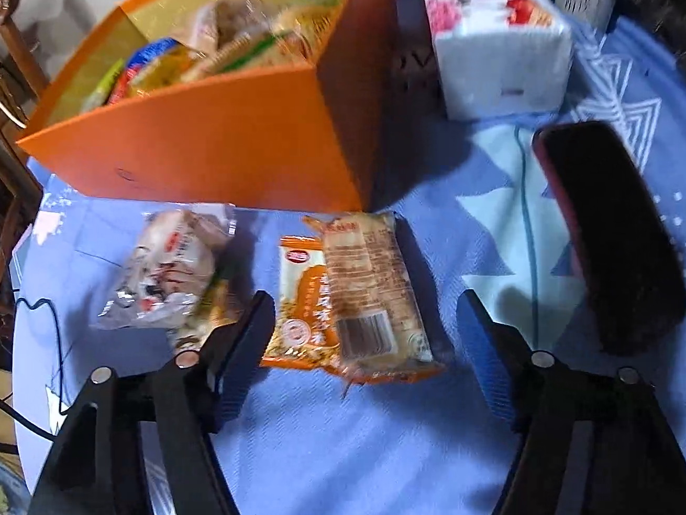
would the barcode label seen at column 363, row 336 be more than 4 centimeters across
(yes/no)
no
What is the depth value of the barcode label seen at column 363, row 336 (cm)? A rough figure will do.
approx. 13 centimeters
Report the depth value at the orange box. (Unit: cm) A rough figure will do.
approx. 13 centimeters
